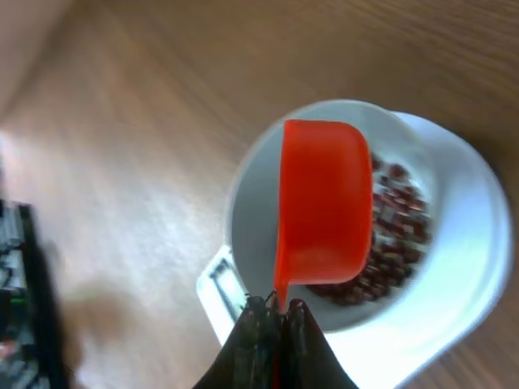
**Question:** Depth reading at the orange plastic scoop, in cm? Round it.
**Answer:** Roughly 11 cm

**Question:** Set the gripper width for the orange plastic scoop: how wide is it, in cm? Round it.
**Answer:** Roughly 3 cm

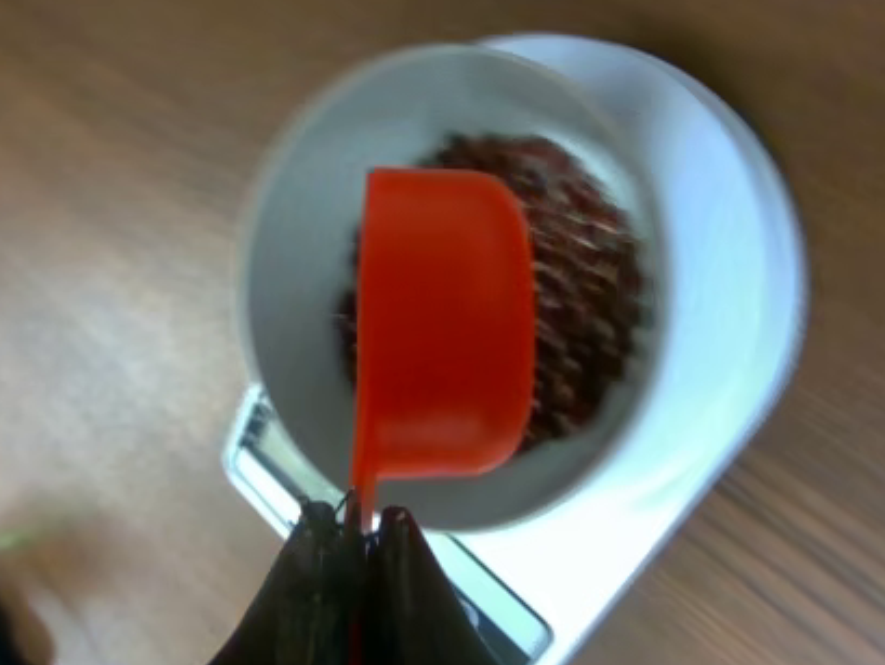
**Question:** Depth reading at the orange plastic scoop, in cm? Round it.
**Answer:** Roughly 13 cm

